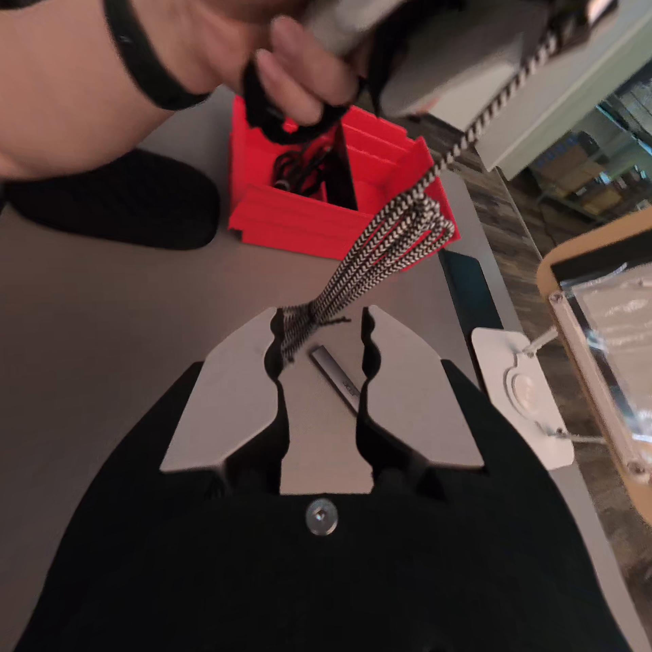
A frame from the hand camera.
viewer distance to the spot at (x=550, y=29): 7.5 cm
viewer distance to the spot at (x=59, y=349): 23.1 cm
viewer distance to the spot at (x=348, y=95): 14.5 cm
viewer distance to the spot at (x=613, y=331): 31.1 cm
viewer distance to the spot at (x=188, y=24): 14.0 cm
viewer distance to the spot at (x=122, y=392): 23.7 cm
